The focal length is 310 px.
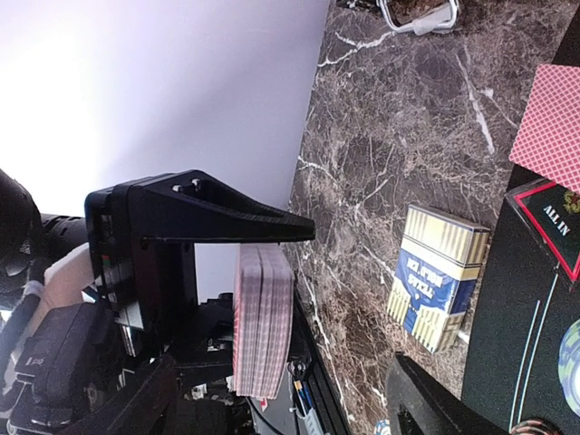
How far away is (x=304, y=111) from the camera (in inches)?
21.12

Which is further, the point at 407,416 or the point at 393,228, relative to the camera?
the point at 393,228

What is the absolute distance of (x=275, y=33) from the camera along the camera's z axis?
1.518 ft

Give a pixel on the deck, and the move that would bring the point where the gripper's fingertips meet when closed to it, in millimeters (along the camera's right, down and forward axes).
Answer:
(264, 322), offset (-7, -15, 13)

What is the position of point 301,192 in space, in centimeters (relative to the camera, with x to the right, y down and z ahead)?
(3.2, -4.2, 51.1)

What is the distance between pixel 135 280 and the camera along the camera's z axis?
12.3cm

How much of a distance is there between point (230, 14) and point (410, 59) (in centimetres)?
33.6

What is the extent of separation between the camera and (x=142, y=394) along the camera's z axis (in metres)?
0.07

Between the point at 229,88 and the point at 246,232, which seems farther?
the point at 229,88

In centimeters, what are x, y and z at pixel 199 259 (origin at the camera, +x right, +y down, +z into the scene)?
(-17.4, 8.8, 64.0)

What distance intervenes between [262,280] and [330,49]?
1.361ft

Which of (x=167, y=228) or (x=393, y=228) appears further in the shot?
(x=393, y=228)

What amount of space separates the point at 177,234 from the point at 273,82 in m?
0.45

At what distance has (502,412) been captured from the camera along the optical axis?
12.9 centimetres

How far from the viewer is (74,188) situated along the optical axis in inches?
19.80

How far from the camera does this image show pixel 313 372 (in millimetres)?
415

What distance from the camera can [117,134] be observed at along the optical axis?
481 millimetres

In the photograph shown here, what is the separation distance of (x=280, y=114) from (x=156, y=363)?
1.653 feet
